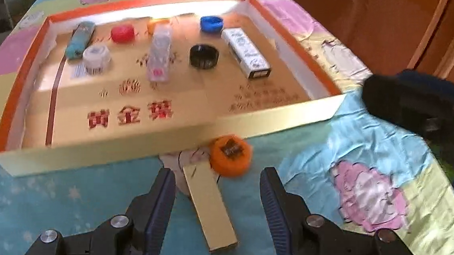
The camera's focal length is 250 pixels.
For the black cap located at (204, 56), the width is 3.0 cm.
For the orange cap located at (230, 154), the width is 3.1 cm.
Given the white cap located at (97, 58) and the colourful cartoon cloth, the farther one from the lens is the white cap.
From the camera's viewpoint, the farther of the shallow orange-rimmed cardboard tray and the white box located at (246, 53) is the white box.
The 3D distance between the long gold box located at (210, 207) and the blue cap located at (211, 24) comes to 22.5 cm.
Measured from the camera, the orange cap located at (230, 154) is 17.5 cm away.
